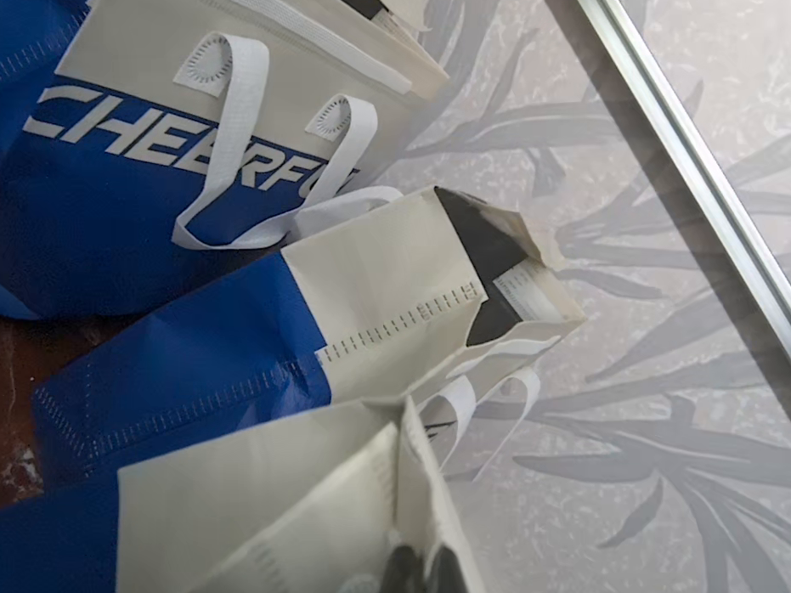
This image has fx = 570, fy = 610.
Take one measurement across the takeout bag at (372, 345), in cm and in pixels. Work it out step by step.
Actual size ≈ 30.7 cm
Edges: (44, 480), (551, 272)
Apparent size = √((551 − 44)² + (480 − 272)²) = 548 px
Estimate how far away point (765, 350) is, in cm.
52.8
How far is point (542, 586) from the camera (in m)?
0.625
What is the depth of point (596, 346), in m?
0.584
